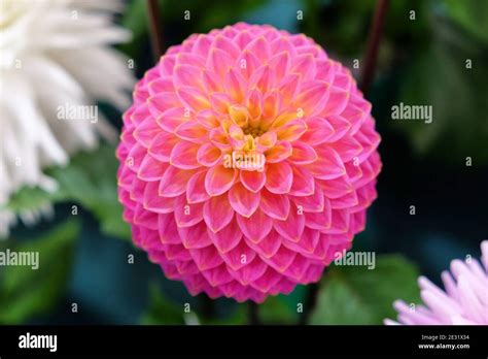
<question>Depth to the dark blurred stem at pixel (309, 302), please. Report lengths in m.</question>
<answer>0.471</answer>
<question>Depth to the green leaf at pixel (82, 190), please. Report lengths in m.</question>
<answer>0.479</answer>
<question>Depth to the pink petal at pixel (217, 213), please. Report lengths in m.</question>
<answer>0.383</answer>
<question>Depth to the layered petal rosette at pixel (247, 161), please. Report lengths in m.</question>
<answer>0.387</answer>
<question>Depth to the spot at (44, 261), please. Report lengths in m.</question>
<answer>0.548</answer>
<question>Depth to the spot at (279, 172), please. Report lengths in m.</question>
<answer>0.386</answer>
